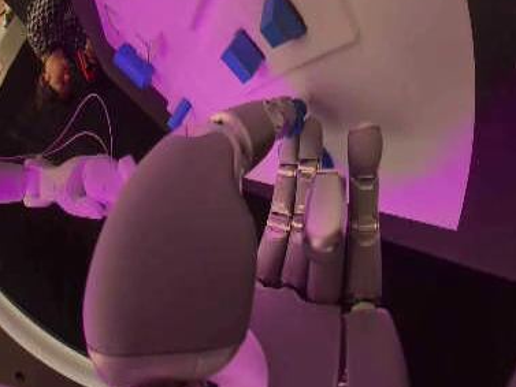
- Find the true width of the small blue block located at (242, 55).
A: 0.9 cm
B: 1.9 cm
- B
